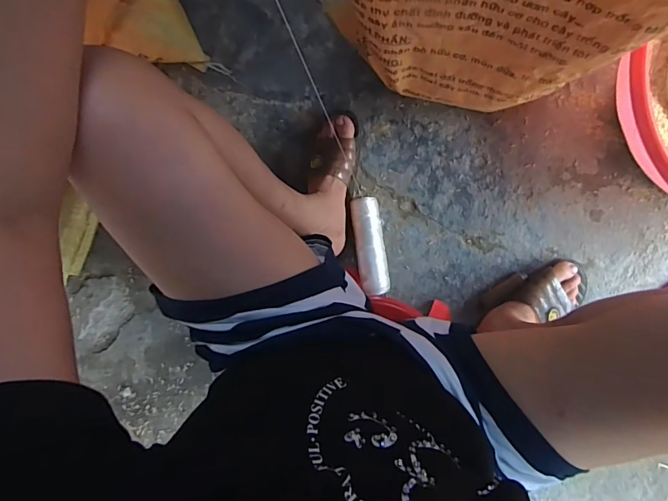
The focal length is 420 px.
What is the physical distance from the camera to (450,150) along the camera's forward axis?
0.682 m

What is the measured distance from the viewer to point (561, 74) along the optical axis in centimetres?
46.7

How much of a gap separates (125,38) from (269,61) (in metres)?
0.206

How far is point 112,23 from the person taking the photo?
623 millimetres

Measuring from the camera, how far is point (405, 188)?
70.1cm

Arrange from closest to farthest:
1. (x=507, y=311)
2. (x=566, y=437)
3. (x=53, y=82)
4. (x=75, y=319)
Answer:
(x=53, y=82) → (x=566, y=437) → (x=507, y=311) → (x=75, y=319)

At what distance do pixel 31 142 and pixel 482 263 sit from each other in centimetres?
60.7

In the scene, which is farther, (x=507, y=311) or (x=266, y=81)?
(x=266, y=81)

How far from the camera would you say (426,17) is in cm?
43.8

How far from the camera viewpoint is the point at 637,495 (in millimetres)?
698

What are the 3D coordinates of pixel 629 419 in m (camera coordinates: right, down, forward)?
(0.243, 0.138, 0.329)

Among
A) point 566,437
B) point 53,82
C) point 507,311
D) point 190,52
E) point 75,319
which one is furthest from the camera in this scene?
point 75,319

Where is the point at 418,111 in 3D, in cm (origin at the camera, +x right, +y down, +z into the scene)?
(14.0, -22.7, 68.0)

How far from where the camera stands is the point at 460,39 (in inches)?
18.35

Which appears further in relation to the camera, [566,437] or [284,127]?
[284,127]

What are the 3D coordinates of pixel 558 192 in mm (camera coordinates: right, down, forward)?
(370, -96, 664)

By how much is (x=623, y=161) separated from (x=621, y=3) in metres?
0.380

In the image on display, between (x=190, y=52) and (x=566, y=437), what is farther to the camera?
(x=190, y=52)

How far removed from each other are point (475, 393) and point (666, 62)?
23.24 inches

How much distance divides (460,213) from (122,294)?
60.8 centimetres

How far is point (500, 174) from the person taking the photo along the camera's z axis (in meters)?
0.676

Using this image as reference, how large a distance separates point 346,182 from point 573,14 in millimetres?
366

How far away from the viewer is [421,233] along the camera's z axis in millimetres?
703
